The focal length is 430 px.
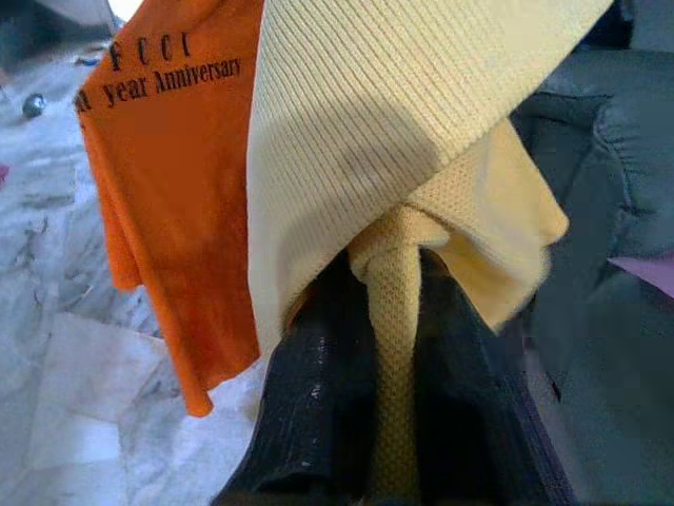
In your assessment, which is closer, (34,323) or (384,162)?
(384,162)

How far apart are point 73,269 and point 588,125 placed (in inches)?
47.42

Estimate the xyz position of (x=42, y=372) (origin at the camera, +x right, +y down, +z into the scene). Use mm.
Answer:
(-633, 266, 904)

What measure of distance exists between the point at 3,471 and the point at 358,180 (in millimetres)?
1029

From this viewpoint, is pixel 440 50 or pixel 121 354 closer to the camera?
pixel 440 50

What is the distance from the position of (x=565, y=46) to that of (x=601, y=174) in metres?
0.617

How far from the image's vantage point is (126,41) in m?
0.391

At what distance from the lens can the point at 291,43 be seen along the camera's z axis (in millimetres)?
71

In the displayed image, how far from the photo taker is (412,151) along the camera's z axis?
2.45 inches

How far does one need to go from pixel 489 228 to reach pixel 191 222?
47.8 cm

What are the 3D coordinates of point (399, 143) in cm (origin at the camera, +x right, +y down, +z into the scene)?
(0.9, -1.5, 6.3)

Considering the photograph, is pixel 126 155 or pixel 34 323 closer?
pixel 126 155

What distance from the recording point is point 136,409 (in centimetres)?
83.9

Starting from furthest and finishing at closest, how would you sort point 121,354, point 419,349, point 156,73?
point 121,354, point 156,73, point 419,349

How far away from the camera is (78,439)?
0.807m

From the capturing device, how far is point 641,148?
0.529 m

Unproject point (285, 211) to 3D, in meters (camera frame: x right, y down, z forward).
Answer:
(-0.009, -0.006, 0.075)

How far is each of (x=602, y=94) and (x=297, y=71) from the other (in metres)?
0.698

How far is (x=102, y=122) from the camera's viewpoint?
39.8cm

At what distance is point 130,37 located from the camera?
1.286 ft

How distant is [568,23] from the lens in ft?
0.219

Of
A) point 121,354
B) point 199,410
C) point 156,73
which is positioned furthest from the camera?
point 121,354
